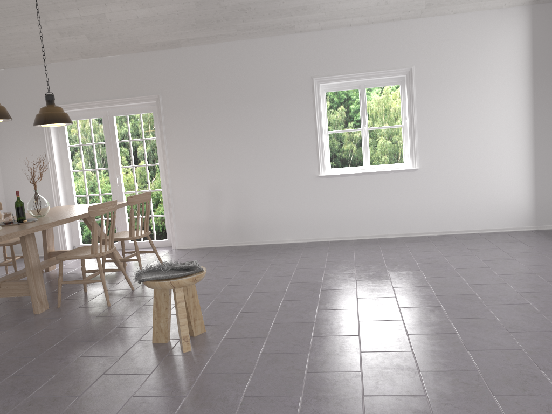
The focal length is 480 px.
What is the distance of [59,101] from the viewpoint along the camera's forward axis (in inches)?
256

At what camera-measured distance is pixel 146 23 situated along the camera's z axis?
5831mm

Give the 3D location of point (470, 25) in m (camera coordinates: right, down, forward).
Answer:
(2.30, -2.14, 5.63)

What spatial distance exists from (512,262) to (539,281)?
2.10 ft

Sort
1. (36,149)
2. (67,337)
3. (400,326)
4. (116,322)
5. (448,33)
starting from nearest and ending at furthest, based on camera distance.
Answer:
(400,326), (67,337), (116,322), (448,33), (36,149)

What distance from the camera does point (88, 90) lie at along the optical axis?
643 centimetres

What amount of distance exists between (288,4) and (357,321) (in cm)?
387

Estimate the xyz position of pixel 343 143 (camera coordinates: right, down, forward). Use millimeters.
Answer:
(882, -833, 6235)

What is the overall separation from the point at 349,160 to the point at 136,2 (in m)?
3.21

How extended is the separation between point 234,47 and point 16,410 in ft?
15.7

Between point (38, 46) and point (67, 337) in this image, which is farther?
point (38, 46)

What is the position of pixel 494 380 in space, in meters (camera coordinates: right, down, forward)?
(1.10, 0.87, 2.40)

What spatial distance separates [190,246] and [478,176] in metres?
3.82

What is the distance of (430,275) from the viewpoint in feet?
14.1

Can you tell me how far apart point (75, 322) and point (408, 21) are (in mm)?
4865

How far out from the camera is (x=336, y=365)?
2.71 metres

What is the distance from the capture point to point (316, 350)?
2.93 meters

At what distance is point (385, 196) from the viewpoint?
6.04m

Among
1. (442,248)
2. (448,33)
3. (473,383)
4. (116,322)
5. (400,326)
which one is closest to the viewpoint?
(473,383)

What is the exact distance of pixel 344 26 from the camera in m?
5.82

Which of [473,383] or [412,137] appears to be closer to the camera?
[473,383]

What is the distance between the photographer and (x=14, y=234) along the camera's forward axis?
389 cm
